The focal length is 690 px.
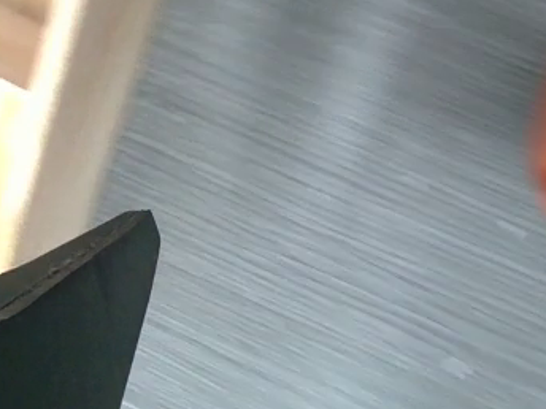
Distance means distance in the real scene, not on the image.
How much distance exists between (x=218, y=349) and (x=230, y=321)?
15 mm

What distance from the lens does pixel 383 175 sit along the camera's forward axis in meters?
0.222

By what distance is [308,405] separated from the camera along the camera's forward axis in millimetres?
270

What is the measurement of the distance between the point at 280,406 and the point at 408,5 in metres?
0.161

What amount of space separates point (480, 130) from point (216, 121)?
0.088m

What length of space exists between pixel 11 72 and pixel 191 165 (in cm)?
6.8

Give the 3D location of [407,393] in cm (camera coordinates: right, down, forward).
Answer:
(5.0, 6.9, 25.3)

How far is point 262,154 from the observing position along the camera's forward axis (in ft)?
0.768

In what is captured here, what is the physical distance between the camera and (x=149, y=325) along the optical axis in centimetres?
27.9

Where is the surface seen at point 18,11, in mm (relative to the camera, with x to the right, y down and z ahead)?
(-85, -65, 237)

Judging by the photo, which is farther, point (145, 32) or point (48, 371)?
point (145, 32)

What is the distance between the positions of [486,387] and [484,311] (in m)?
0.031

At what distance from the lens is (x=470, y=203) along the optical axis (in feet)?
0.710

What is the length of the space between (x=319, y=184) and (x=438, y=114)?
47 millimetres

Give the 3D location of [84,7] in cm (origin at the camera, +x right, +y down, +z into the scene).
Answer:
(-4.8, -5.1, 18.1)

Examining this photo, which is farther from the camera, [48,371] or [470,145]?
[470,145]

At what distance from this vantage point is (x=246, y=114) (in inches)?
9.06

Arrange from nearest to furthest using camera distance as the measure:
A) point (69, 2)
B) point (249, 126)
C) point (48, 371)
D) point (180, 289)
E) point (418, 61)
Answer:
point (48, 371) < point (69, 2) < point (418, 61) < point (249, 126) < point (180, 289)

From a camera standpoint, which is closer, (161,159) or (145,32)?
(145,32)

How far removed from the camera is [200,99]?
0.766 ft

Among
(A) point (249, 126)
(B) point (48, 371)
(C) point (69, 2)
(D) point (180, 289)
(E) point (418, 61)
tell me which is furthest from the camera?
(D) point (180, 289)

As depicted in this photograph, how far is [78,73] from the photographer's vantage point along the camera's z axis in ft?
0.650

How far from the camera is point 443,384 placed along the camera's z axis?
0.808 ft
